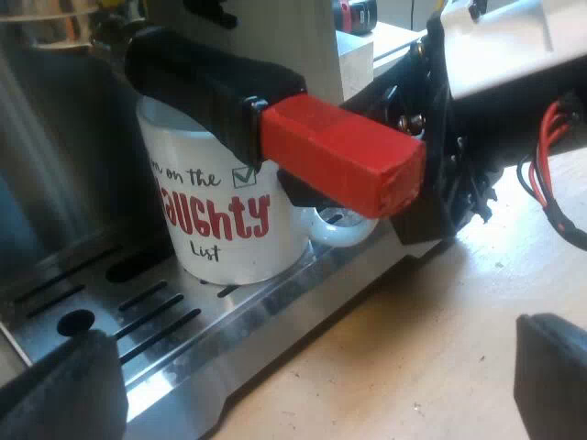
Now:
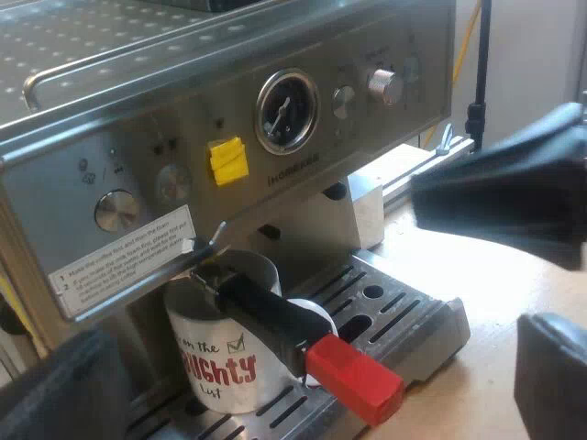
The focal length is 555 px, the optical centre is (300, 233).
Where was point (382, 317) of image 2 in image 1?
hidden
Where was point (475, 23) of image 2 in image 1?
out of view
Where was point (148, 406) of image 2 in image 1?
[58, 270]
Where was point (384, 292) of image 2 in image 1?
hidden
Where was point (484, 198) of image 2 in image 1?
out of view
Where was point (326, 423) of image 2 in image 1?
[293, 294]
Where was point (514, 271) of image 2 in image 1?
hidden
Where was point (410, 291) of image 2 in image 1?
hidden
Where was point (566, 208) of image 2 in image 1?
out of view
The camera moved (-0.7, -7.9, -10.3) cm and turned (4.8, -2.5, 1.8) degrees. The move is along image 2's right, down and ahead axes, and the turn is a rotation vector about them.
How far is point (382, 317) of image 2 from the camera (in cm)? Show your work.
Same point in image 1: hidden, so can't triangulate
Depth ≈ 48.2 cm
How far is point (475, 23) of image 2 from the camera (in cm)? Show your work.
Same point in image 1: out of view, so can't triangulate
Depth ≈ 114.2 cm
